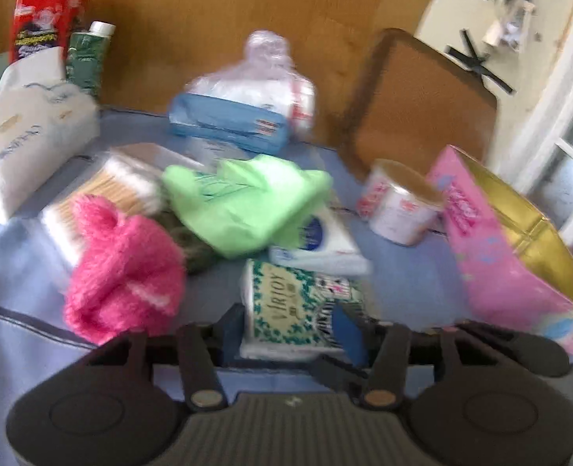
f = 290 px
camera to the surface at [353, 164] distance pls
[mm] Close to 403 mm.
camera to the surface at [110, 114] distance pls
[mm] Close to 317 mm.
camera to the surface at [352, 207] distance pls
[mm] Close to 308 mm.
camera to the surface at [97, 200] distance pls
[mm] Close to 130 mm.
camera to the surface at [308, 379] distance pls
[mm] Close to 152 mm.
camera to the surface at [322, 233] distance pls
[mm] Close to 234 mm.
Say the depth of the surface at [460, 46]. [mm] 395 mm or so.
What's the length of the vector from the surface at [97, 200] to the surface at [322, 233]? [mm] I get 166 mm.
